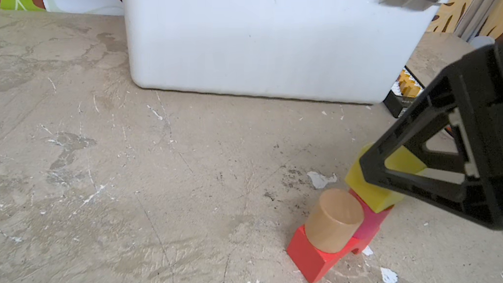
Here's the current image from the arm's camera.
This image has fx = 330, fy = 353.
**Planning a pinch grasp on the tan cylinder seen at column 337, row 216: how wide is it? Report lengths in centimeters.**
2.8 centimeters

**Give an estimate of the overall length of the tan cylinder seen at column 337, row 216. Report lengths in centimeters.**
3.9 centimeters

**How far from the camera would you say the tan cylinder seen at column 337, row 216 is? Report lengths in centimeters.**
20.2 centimeters

